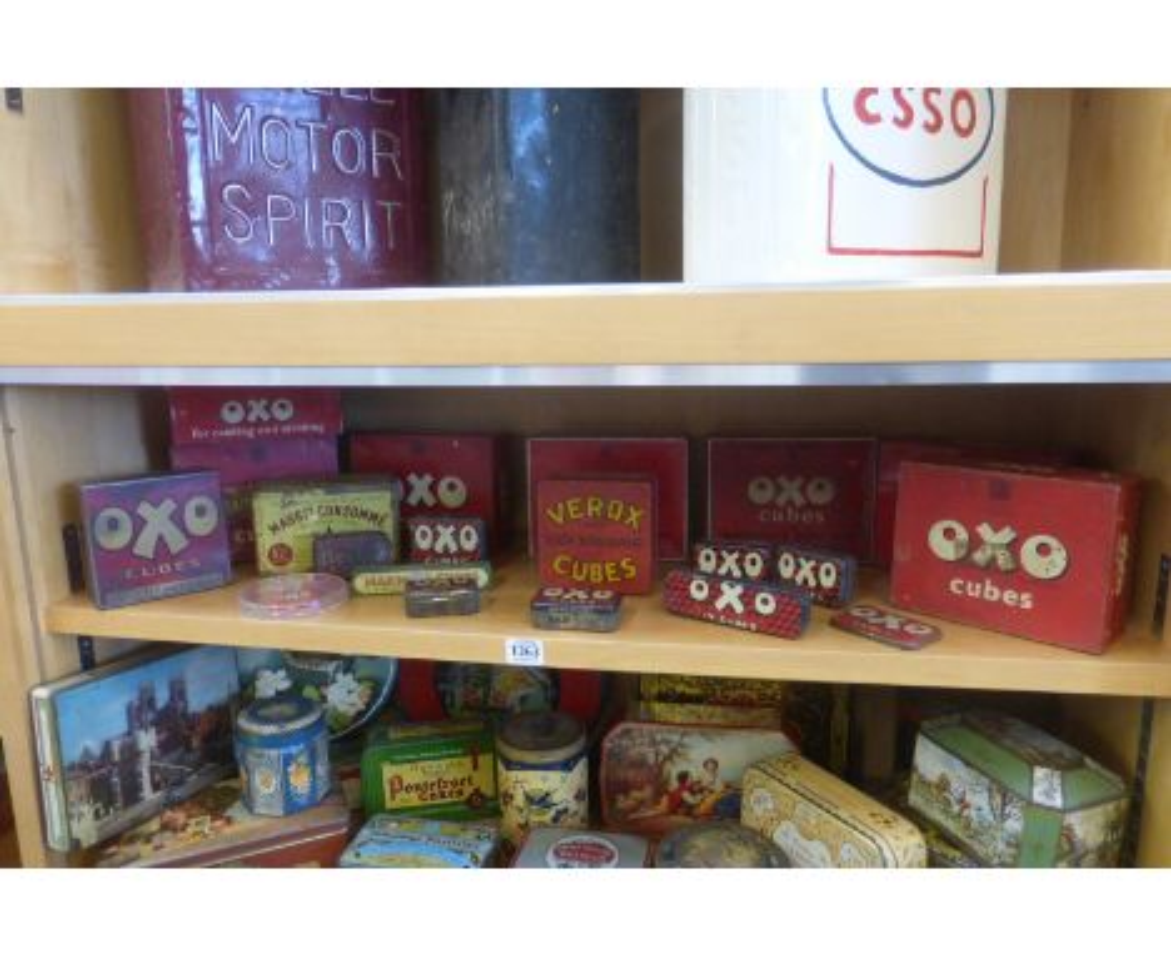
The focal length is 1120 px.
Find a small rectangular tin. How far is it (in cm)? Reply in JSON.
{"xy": [824, 817], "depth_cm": 85.4}
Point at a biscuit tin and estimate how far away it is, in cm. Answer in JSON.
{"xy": [231, 834], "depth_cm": 96.4}
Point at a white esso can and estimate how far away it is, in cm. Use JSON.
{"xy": [841, 183], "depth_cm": 73.8}
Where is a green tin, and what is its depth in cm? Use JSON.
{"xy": [1017, 794], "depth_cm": 81.4}
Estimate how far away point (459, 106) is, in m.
0.843
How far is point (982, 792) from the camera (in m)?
0.838
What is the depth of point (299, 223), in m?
0.879
